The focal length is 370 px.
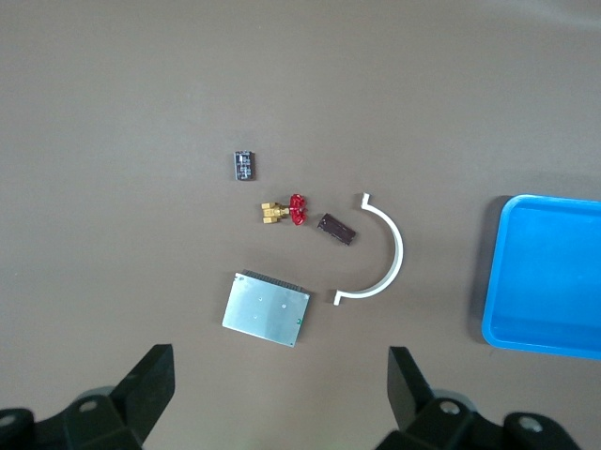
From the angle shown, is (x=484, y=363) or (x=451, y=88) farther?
(x=484, y=363)

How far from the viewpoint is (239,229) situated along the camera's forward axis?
2.107ft

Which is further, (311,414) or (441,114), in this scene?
(311,414)

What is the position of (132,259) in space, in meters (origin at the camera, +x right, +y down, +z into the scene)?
(-0.309, 0.055, 0.657)

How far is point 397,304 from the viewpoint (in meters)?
0.645

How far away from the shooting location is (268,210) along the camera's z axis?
24.15 inches

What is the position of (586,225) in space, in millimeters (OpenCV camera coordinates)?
(482, -6, 614)

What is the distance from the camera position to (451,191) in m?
0.619

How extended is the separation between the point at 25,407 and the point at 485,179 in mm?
950

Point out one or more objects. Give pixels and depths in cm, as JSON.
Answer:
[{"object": "valve", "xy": [284, 211], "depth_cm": 60.9}, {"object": "capacitor", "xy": [337, 230], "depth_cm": 61.0}]

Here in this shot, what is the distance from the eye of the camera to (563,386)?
2.130 feet

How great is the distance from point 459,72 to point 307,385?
60.7 cm

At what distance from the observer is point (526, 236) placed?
24.44 inches

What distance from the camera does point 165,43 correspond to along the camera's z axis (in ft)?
2.007

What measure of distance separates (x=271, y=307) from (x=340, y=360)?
167 mm

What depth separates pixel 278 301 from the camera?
0.614 metres

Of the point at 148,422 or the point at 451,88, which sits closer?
the point at 148,422

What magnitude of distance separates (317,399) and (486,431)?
0.627 m
